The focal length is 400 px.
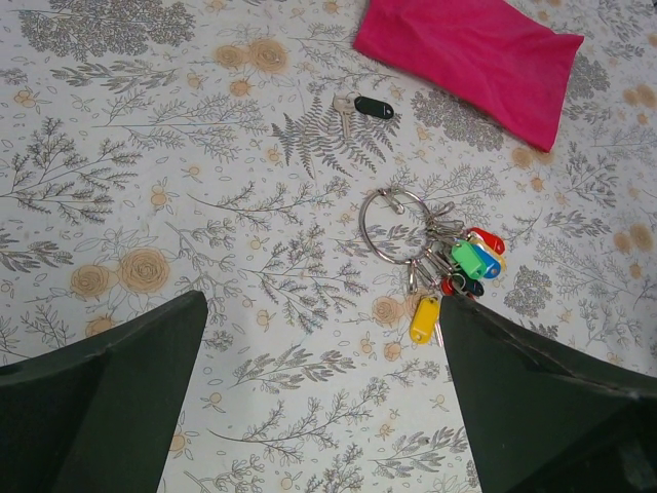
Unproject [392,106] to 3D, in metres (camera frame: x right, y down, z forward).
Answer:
(0.072, -0.170, 0.463)

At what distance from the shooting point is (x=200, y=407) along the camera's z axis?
1.035 ft

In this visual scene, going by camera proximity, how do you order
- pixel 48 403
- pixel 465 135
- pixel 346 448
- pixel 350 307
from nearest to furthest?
pixel 48 403, pixel 346 448, pixel 350 307, pixel 465 135

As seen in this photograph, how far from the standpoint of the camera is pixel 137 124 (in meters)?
0.365

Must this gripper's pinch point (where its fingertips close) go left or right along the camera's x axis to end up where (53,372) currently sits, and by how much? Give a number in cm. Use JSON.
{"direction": "left", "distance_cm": 4.7}

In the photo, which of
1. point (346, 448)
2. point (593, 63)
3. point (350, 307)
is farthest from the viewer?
point (593, 63)

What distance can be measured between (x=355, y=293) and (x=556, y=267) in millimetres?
261

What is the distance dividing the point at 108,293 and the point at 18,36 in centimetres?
25.0

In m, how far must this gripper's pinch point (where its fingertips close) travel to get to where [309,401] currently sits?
0.222

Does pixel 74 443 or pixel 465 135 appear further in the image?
pixel 465 135

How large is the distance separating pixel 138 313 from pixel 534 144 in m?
0.491

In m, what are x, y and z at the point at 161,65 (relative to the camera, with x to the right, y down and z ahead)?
(-0.167, -0.184, 0.389)

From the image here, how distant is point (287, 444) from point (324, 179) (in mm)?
248

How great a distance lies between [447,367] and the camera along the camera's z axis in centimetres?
39.0

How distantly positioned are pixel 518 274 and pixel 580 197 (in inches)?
6.41

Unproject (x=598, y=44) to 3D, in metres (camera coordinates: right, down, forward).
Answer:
(0.429, -0.332, 0.631)

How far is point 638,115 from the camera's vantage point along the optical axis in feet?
1.999

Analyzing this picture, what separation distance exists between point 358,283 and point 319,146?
15.0 centimetres

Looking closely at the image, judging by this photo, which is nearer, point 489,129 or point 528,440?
point 528,440

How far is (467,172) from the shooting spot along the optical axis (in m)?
0.469

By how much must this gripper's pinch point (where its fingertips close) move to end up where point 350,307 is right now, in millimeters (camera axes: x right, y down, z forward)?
(22, 34, 228)

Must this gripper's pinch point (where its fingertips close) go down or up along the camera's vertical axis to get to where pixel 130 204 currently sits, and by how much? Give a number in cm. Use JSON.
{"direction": "up", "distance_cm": 5.9}

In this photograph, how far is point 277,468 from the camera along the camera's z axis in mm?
320

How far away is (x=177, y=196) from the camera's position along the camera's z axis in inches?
14.07

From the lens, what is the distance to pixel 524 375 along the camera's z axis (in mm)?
88

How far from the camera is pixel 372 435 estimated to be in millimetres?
350

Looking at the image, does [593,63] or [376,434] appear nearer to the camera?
[376,434]
